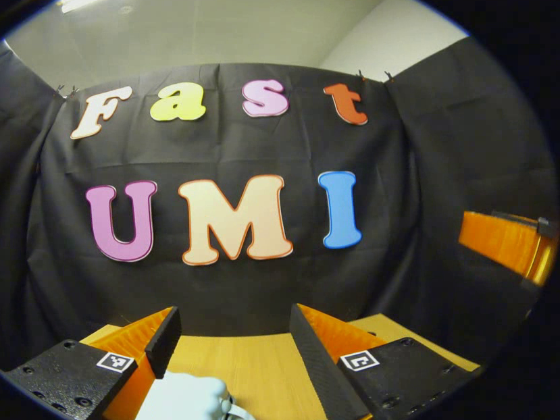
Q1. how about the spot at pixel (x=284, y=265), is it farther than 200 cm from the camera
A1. no

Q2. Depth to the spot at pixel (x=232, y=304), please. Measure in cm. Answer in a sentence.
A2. The estimated depth of the spot at pixel (x=232, y=304) from the camera is 62.6 cm.

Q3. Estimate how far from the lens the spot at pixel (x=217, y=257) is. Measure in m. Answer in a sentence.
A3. The spot at pixel (x=217, y=257) appears at a camera distance of 0.628 m.

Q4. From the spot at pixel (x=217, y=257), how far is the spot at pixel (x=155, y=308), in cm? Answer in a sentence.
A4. Measured point to point, the spot at pixel (x=217, y=257) and the spot at pixel (x=155, y=308) are 31.2 cm apart.

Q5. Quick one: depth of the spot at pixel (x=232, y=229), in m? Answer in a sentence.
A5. The z-distance from the camera to the spot at pixel (x=232, y=229) is 0.642 m.

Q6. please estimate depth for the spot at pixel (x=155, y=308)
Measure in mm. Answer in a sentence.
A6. The estimated depth of the spot at pixel (x=155, y=308) from the camera is 568 mm.

